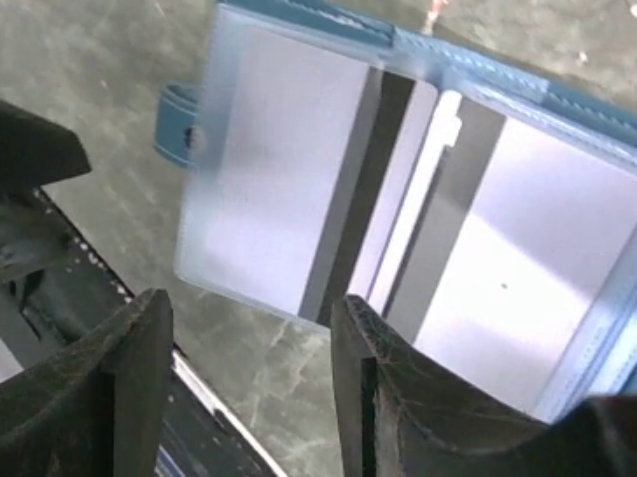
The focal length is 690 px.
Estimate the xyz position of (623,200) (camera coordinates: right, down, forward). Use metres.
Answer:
(0.067, -0.009, 0.156)

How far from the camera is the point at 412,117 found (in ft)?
0.59

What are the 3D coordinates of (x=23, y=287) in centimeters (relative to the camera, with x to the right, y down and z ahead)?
(-15.9, 2.6, 36.2)

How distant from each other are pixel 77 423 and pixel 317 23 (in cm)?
13.8

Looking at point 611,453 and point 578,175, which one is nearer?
point 611,453

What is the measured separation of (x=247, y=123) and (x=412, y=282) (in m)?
0.07

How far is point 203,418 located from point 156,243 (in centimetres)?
8.0

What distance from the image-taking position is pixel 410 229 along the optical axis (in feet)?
0.63

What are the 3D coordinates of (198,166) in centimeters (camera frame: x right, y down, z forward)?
(-3.7, -2.2, 21.0)

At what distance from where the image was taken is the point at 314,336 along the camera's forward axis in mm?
244

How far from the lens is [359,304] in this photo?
0.14 metres

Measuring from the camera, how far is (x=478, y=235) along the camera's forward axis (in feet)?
0.58

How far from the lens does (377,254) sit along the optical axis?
20.0 cm

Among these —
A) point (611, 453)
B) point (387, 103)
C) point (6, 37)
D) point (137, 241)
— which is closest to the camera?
point (611, 453)

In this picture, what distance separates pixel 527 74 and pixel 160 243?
0.17 metres

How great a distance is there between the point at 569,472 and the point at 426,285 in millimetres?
157

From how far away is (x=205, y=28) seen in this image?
0.24 meters

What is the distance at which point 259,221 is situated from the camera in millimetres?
213

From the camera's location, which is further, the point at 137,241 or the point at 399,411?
the point at 137,241

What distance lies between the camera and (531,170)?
6.52 inches

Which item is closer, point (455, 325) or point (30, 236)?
point (30, 236)

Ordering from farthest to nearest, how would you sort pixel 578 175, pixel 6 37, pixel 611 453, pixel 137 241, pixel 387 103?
1. pixel 6 37
2. pixel 137 241
3. pixel 387 103
4. pixel 578 175
5. pixel 611 453

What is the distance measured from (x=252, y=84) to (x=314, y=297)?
0.07 meters
